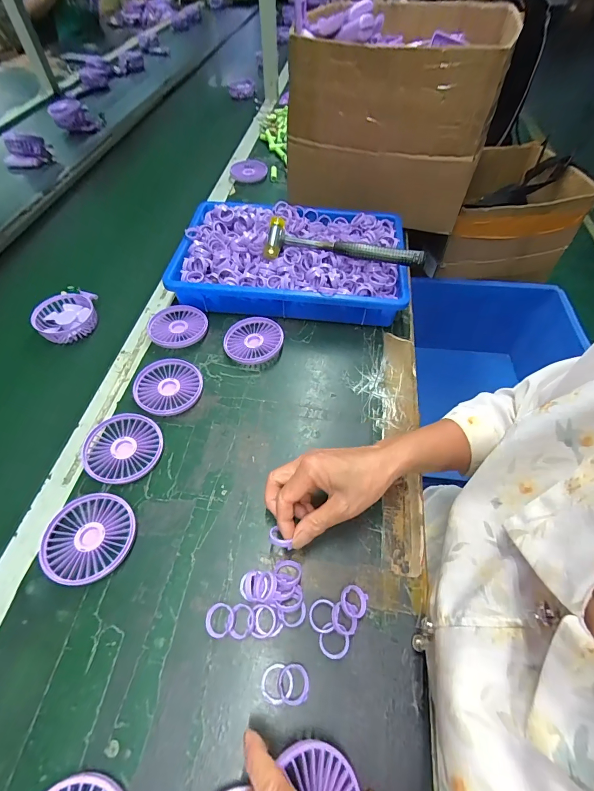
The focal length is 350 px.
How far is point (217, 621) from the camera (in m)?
0.330
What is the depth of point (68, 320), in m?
0.559
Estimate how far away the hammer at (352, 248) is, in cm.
53.4
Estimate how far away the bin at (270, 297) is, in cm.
59.5
